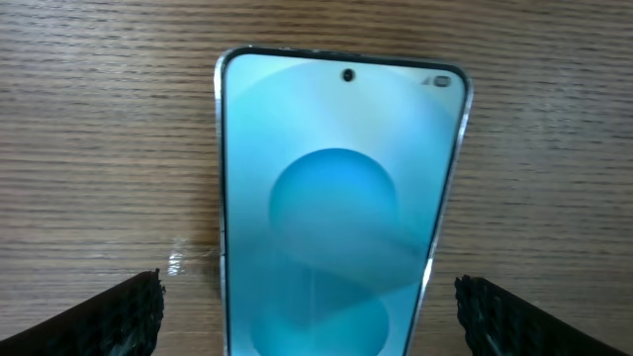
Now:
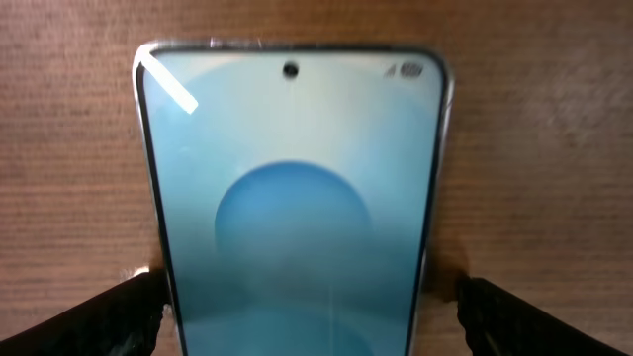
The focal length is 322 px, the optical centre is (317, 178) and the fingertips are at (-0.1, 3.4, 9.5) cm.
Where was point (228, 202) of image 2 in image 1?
[283, 180]
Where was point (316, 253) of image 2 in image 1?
[350, 228]
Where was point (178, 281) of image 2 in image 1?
[231, 245]
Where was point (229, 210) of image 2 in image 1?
[283, 187]
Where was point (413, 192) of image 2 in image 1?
[433, 180]
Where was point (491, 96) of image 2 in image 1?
[496, 105]
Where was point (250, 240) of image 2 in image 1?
[297, 213]
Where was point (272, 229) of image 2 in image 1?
[317, 205]
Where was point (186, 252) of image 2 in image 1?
[242, 220]
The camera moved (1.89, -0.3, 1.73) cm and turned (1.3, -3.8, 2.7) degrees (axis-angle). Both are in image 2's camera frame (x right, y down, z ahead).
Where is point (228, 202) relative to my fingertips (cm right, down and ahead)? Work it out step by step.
In image 1: (283, 180)
Lens distortion: small
Corrected for the turn = (283, 180) rotated by (-1.3, 3.8, -2.7) degrees = (305, 188)
Parallax in x = 305 - 228 = 77 px
Pixels from centre = 305 - 317 = -12 px
Depth = (focal length · move right - pixels from centre · move ahead) / parallax = (322 · 1.89 - (-12) · 1.73) / 77 = (608.58 - (-20.76)) / 77 = 629.34 / 77 = 8.2 cm
Right of the camera = (x - centre x) · depth / focal length = (228 - 317) · 8.2 / 322 = -2.3 cm
Down from the camera = (y - centre y) · depth / focal length = (202 - 178) · 8.2 / 322 = 0.6 cm
From the fingertips = (right, down, depth) - fingertips = (-2.3, 0.6, 8.2) - (-0.1, 3.4, 9.5) = (-2.2, -2.8, -1.3) cm
Between the fingers? no
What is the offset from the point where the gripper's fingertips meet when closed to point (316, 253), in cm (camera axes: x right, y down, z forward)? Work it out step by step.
In image 1: (350, 228)
Lens distortion: small
Corrected for the turn = (350, 228) rotated by (-1.3, 3.8, -2.7) degrees = (374, 234)
Parallax in x = 374 - 316 = 58 px
Pixels from centre = 374 - 317 = 57 px
Depth = (focal length · move right - pixels from centre · move ahead) / parallax = (322 · 1.89 - 57 · 1.73) / 58 = (608.58 - 98.61) / 58 = 509.97 / 58 = 8.8 cm
Right of the camera = (x - centre x) · depth / focal length = (316 - 317) · 8.8 / 322 = 0.0 cm
Down from the camera = (y - centre y) · depth / focal length = (253 - 178) · 8.8 / 322 = 2.0 cm
From the fingertips = (right, down, depth) - fingertips = (0.0, 2.0, 8.8) - (-0.1, 3.4, 9.5) = (0.1, -1.4, -0.7) cm
Between the fingers? maybe
